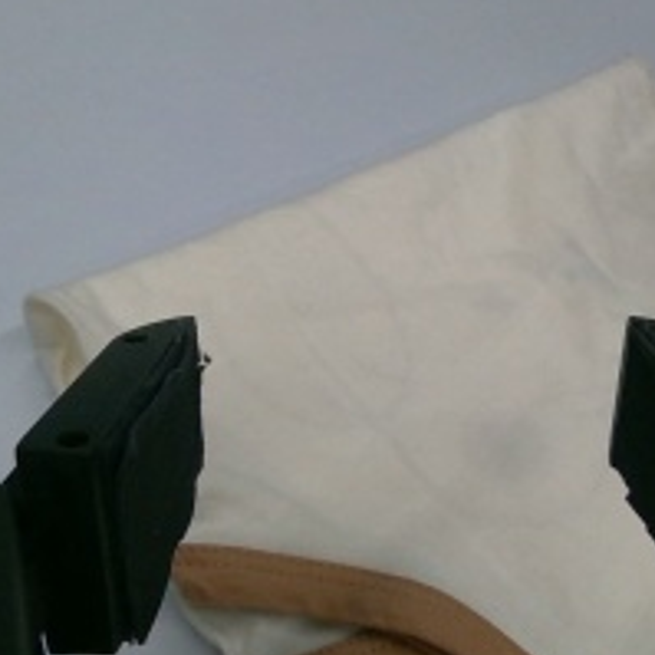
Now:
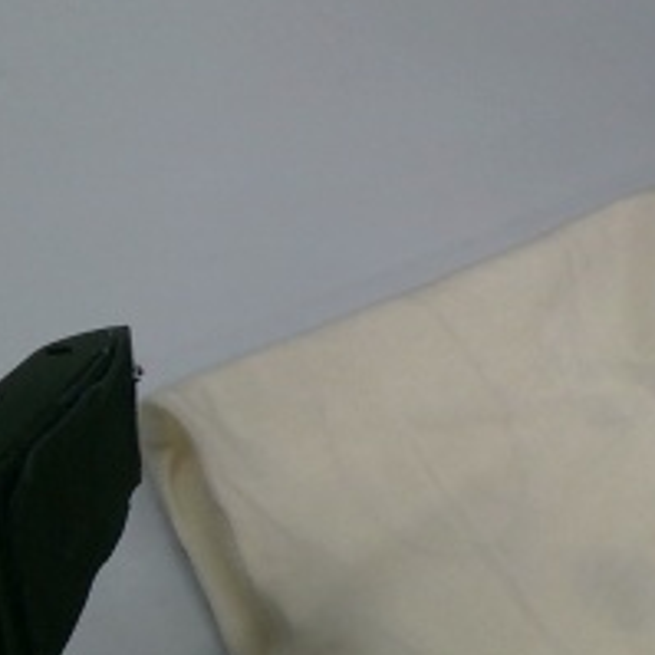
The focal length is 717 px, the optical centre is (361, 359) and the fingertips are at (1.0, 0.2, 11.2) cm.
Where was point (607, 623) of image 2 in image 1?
[489, 473]
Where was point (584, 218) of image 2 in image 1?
[465, 128]
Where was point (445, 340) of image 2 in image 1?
[328, 239]
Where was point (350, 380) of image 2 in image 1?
[234, 276]
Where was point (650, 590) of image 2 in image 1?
[532, 444]
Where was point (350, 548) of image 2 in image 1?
[238, 422]
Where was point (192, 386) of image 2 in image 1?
[77, 286]
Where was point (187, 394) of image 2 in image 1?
[72, 293]
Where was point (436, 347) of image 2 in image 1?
[319, 245]
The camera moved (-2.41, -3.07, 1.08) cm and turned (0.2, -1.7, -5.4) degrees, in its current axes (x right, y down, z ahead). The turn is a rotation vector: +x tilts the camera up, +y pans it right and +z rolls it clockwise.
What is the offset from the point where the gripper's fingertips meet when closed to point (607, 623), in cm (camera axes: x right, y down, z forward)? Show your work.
Match in image 1: (489, 473)
Lens distortion: small
Corrected for the turn = (489, 473) rotated by (-0.2, 1.7, 5.4) degrees = (500, 489)
Disparity in y = 489 − 623 = -134 px
Pixels from centre = 489 − 359 = 130 px
Depth = (focal length × move down − pixels from centre × move ahead) / disparity = (717 × (-3.07) − 130 × 1.08) / (-134) = (-2201.19 − 140.4) / (-134) = -2341.59 / (-134) = 17.5 cm
Right of the camera = (x − centre x) × depth / focal length = (607 − 361) × 17.5 / 717 = 6.0 cm
Down from the camera = (y − centre y) × depth / focal length = (623 − 359) × 17.5 / 717 = 6.4 cm
From the fingertips = (right, down, depth) − fingertips = (6.0, 6.4, 17.5) − (1.0, 0.2, 11.2) = (5.0, 6.2, 6.3) cm
Would the fingertips close on that exact spot? no
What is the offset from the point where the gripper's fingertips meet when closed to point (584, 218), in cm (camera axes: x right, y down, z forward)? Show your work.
Match in image 1: (465, 128)
Lens distortion: small
Corrected for the turn = (465, 128) rotated by (-0.2, 1.7, 5.4) degrees = (508, 141)
Disparity in y = 141 − 218 = -77 px
Pixels from centre = 141 − 359 = -218 px
Depth = (focal length × move down − pixels from centre × move ahead) / disparity = (717 × (-3.07) − (-218) × 1.08) / (-77) = (-2201.19 − (-235.44)) / (-77) = -1965.75 / (-77) = 25.5 cm
Right of the camera = (x − centre x) × depth / focal length = (584 − 361) × 25.5 / 717 = 7.9 cm
Down from the camera = (y − centre y) × depth / focal length = (218 − 359) × 25.5 / 717 = -5.0 cm
From the fingertips = (right, down, depth) − fingertips = (7.9, -5.0, 25.5) − (1.0, 0.2, 11.2) = (6.9, -5.2, 14.3) cm
Would the fingertips close on that exact spot? no
